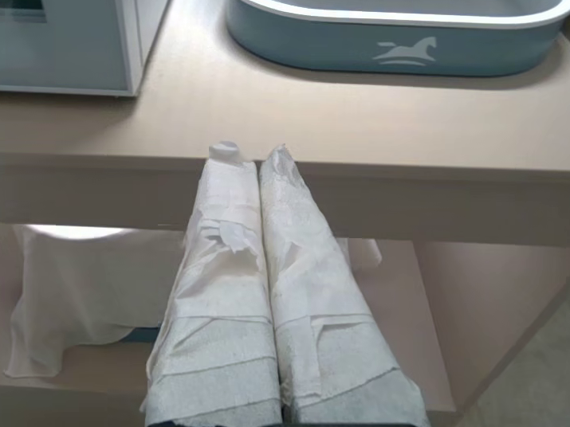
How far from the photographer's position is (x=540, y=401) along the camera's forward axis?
1.30 metres

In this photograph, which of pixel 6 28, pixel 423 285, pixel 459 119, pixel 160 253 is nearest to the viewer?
pixel 6 28

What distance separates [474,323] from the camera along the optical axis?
778mm

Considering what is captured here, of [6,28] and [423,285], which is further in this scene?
[423,285]

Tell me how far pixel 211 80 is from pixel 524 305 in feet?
1.49

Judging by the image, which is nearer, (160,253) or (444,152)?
(444,152)

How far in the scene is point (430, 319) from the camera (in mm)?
928

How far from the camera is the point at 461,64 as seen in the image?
1.686 ft

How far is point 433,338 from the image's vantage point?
0.90 metres

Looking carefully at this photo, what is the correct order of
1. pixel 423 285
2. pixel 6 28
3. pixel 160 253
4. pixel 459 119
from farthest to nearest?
1. pixel 423 285
2. pixel 160 253
3. pixel 459 119
4. pixel 6 28

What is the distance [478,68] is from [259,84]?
0.21 meters

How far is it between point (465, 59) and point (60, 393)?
2.363ft

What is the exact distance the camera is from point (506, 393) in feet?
4.26

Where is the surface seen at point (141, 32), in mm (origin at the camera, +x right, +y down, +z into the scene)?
(-129, -163, 449)

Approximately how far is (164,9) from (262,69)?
0.15 meters

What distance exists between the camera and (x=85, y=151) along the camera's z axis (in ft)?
1.32

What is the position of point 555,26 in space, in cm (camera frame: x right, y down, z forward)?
(24.6, -17.3, 51.4)

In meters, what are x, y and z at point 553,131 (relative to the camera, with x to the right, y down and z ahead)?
(0.227, -0.071, 0.479)

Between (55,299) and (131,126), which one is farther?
(55,299)

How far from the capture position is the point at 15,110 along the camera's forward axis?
16.81 inches

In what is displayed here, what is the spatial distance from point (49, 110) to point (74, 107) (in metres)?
0.02

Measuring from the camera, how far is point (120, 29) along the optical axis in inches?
15.44

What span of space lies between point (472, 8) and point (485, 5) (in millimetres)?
19
